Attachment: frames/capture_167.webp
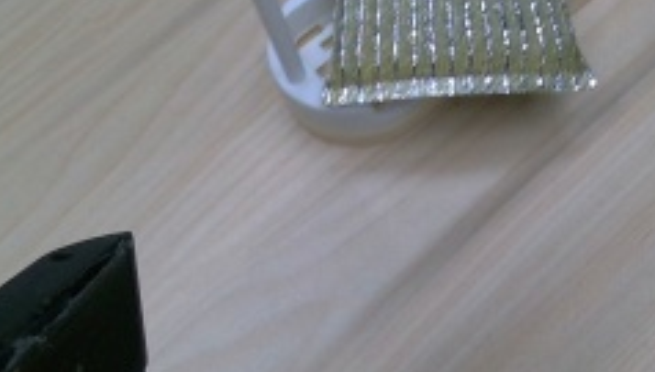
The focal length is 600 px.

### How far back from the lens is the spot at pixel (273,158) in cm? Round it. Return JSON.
{"result_cm": 25}

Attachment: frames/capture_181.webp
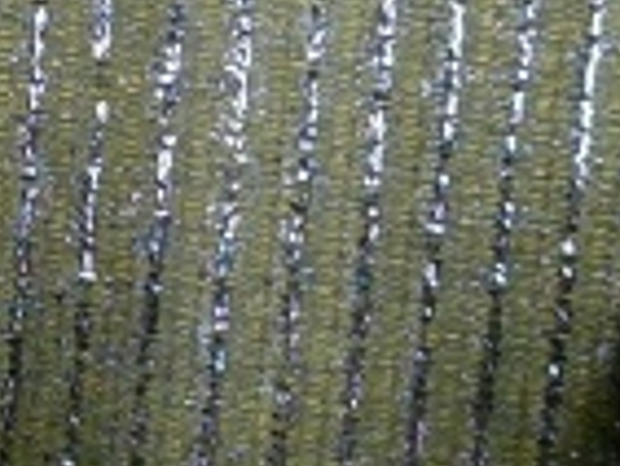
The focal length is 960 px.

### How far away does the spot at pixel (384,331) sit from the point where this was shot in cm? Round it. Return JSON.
{"result_cm": 8}

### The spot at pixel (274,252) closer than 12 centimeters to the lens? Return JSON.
{"result": true}

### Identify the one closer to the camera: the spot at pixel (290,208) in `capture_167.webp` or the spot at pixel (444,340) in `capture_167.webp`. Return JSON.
{"result": "spot at pixel (444,340) in `capture_167.webp`"}

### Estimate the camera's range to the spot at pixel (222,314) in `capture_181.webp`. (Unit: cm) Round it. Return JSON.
{"result_cm": 8}

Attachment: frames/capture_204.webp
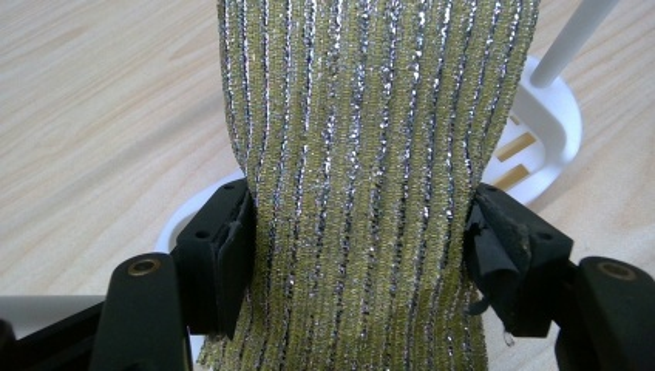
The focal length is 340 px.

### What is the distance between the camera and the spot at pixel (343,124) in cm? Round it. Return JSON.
{"result_cm": 8}

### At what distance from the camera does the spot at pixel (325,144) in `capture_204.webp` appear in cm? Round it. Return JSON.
{"result_cm": 8}

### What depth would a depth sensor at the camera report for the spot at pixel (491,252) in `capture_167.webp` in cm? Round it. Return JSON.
{"result_cm": 21}

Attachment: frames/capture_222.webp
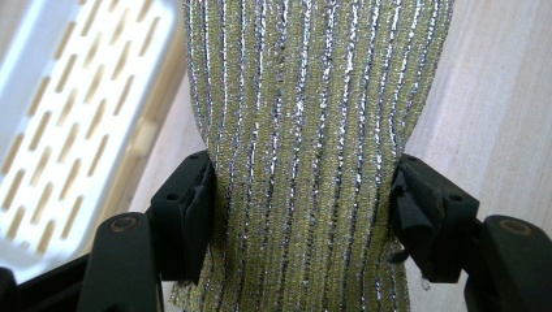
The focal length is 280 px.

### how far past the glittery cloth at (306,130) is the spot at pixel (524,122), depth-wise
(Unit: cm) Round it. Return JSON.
{"result_cm": 5}

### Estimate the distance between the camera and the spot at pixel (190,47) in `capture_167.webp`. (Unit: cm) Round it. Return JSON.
{"result_cm": 28}

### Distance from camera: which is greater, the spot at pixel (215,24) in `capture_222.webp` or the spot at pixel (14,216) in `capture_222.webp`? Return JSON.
{"result": "spot at pixel (14,216) in `capture_222.webp`"}

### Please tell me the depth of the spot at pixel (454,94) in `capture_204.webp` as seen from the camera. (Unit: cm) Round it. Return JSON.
{"result_cm": 8}

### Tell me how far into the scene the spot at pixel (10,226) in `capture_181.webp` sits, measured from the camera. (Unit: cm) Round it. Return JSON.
{"result_cm": 8}

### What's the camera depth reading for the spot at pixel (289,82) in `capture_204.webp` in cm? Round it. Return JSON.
{"result_cm": 8}

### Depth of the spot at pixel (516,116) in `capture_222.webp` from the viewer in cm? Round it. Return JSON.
{"result_cm": 13}

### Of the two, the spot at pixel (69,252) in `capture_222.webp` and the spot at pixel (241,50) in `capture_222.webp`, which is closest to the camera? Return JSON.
{"result": "spot at pixel (241,50) in `capture_222.webp`"}

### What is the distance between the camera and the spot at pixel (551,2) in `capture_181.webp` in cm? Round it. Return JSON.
{"result_cm": 8}

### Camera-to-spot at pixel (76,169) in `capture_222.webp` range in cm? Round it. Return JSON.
{"result_cm": 14}

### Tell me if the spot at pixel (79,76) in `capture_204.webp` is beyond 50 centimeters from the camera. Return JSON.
{"result": false}

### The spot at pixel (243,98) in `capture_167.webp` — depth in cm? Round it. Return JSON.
{"result_cm": 26}

